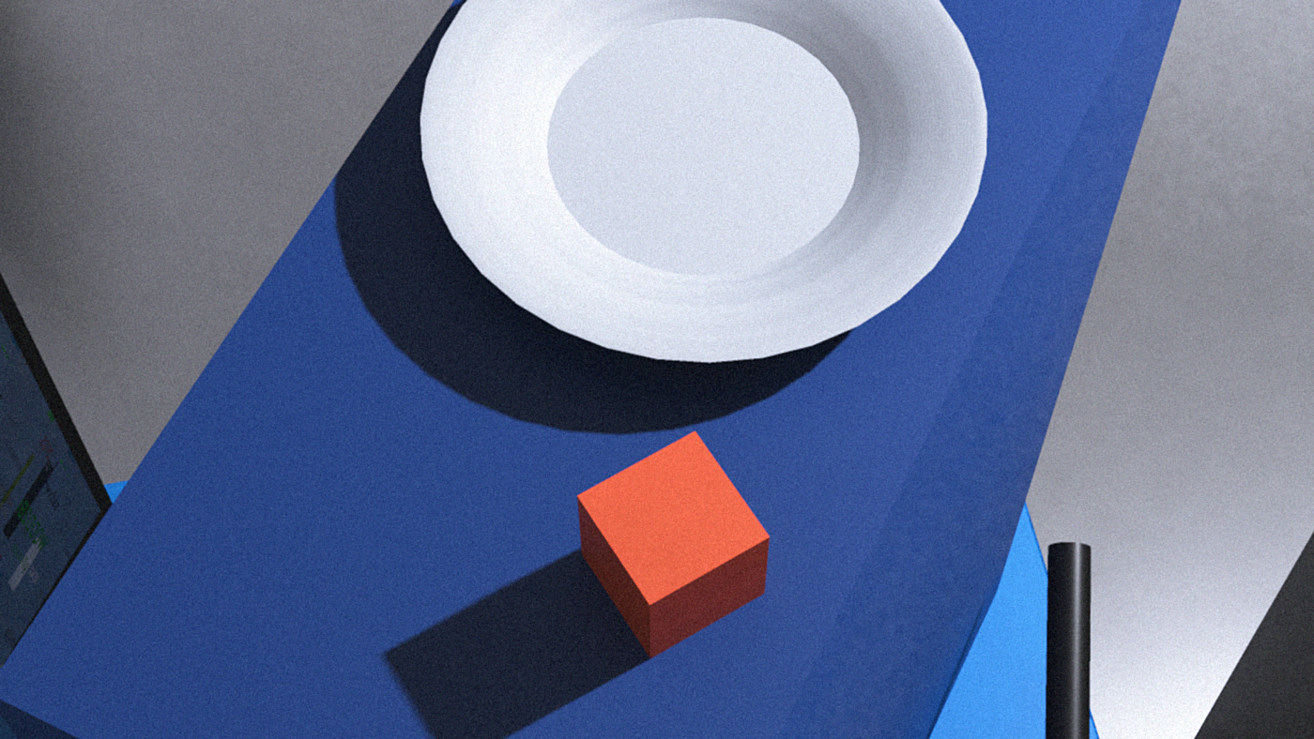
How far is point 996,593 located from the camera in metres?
1.277

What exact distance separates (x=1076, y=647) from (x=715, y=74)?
21.93 inches

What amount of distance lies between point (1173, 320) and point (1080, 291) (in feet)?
5.037

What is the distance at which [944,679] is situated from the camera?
1145 millimetres

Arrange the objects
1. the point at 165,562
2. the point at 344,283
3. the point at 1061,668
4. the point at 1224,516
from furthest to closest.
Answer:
the point at 1224,516 > the point at 1061,668 > the point at 344,283 > the point at 165,562

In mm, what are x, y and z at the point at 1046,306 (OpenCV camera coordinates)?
(138, -22, 808)

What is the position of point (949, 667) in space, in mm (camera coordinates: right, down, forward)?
(146, 149, 1141)

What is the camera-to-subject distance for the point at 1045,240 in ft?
2.301

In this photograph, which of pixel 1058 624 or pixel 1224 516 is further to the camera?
pixel 1224 516

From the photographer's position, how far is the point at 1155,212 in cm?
249.2

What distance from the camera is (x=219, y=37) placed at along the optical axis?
2613mm

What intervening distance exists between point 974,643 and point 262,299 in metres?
0.712

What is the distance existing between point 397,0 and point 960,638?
166.9 centimetres

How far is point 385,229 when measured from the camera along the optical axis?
0.643 m

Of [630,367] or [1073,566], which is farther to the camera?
[1073,566]

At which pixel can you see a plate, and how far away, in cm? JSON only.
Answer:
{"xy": [704, 163], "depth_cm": 64.9}

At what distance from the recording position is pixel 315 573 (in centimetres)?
59.2

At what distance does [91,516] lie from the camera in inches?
44.91
